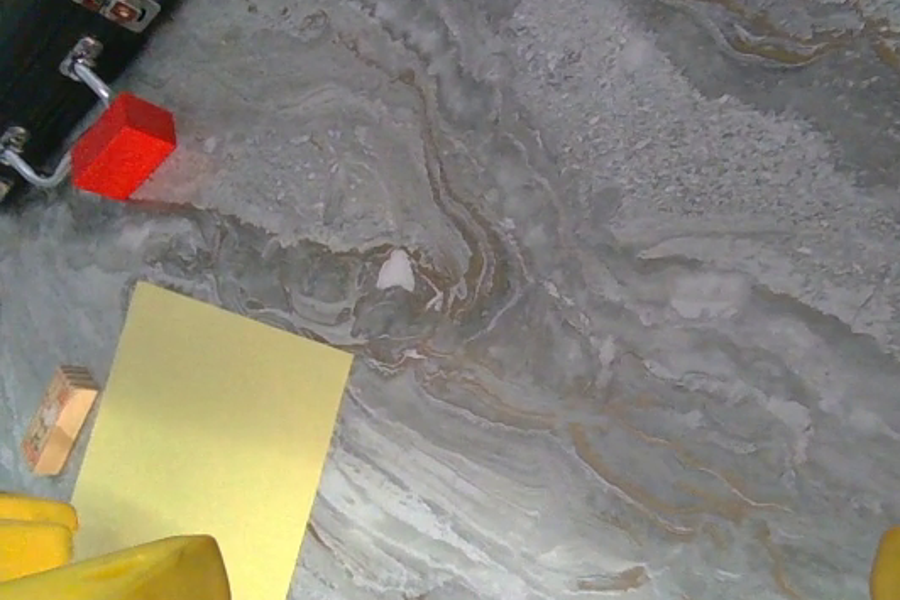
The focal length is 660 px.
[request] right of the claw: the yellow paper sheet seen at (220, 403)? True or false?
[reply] False.
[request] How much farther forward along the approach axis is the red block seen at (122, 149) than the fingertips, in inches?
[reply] 12.5in.
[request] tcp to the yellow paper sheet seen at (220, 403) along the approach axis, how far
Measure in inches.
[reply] 8.1in.
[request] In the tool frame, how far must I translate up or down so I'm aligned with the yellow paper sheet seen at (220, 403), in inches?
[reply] 4.1in down.
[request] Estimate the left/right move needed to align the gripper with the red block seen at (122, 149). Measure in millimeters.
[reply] 245mm left.
